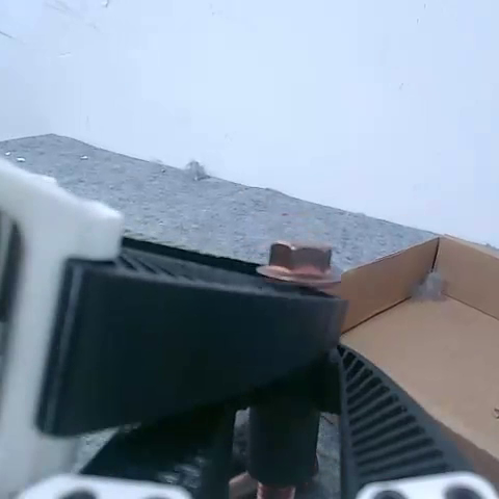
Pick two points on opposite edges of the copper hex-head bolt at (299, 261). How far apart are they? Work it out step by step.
Actual span ~ 1.1 cm
Opposite edges: (298, 283), (301, 243)
Span in pixels = sqrt((301 - 298)**2 + (283 - 243)**2) = 40 px
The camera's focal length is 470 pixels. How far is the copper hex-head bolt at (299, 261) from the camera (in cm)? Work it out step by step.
Distance from the camera = focal length * actual span / span in pixels = 470 * 1.1 / 40 = 12.9 cm
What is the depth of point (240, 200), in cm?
49.7
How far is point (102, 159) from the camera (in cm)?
60.6
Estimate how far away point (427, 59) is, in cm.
40.0
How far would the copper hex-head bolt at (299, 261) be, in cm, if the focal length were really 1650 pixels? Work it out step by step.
Distance from the camera = focal length * actual span / span in pixels = 1650 * 1.1 / 40 = 45.4 cm
